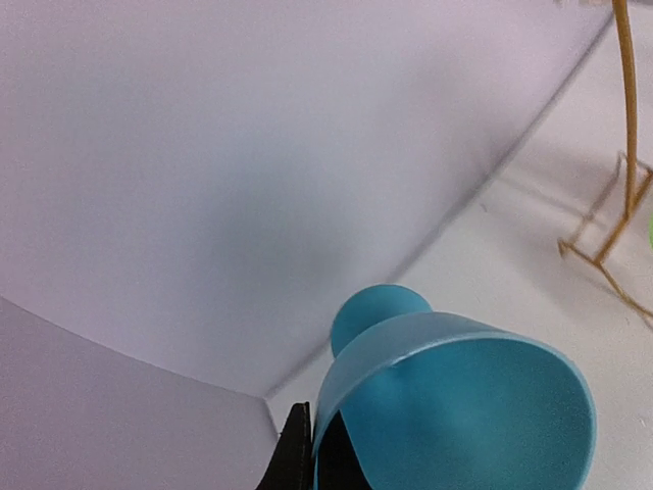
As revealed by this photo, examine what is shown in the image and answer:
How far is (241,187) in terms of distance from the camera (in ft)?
1.247

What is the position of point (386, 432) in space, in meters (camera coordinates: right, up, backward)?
(0.027, -0.076, -0.120)

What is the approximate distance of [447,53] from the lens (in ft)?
1.261

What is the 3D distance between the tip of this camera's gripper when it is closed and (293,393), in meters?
0.490

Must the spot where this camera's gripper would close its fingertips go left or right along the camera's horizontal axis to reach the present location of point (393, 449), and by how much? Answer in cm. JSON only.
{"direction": "right", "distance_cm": 3.0}

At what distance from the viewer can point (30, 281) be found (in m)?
0.322

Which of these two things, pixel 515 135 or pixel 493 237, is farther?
pixel 515 135

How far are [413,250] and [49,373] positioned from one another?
1.751 ft

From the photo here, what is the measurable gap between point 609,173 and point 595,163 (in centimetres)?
2.7

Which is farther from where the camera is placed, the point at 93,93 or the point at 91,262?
the point at 91,262

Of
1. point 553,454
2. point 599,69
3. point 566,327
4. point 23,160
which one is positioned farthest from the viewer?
point 599,69

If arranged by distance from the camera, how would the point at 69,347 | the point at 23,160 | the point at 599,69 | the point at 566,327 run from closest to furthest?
the point at 23,160 < the point at 566,327 < the point at 69,347 < the point at 599,69

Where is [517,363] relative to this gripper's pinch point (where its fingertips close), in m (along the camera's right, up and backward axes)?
(0.069, 0.010, -0.007)

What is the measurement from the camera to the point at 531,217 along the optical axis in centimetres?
41.5

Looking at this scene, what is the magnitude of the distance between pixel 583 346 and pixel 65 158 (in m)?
0.589

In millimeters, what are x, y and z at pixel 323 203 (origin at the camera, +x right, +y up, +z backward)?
(8, 44, -433)

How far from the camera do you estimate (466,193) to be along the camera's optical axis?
512 millimetres

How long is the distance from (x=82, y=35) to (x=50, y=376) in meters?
0.365

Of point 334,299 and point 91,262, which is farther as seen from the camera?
point 334,299

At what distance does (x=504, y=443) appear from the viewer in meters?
0.093

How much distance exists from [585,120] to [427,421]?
0.537 meters

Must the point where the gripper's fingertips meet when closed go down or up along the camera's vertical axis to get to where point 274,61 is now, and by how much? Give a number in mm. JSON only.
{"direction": "up", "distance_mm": 234}

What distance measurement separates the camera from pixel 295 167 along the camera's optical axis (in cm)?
39.4

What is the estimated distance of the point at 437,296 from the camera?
1.512 ft

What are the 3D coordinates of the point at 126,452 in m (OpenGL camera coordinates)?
(-0.218, -0.243, -0.302)

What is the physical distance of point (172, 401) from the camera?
0.428 m

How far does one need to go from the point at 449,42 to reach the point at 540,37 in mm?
211
